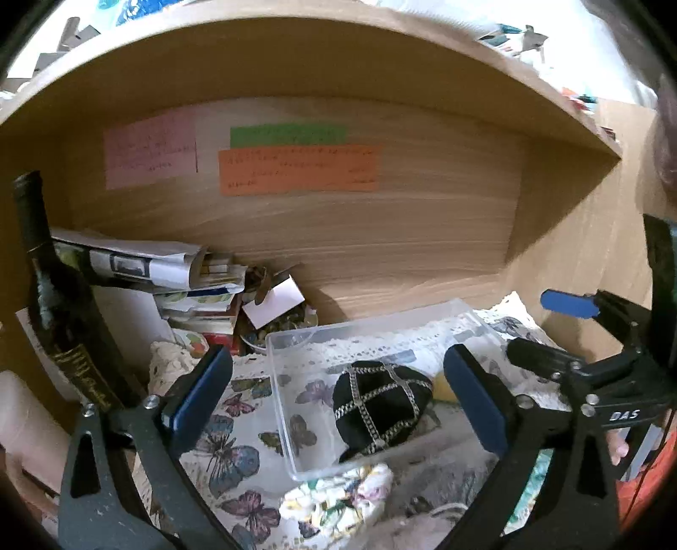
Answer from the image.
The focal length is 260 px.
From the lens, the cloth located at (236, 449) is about 202 mm away.
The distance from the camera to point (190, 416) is 66 mm.
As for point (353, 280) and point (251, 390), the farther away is point (353, 280).
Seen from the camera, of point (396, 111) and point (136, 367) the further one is point (396, 111).
